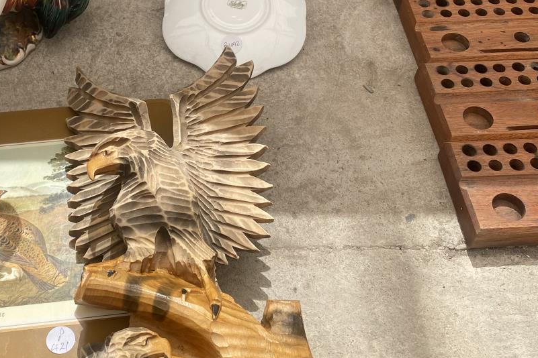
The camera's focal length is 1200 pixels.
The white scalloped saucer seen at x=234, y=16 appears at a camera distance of 129.3 cm.
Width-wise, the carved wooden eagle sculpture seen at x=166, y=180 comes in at 20.6 cm.
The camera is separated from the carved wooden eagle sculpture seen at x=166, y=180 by 103.0 cm.
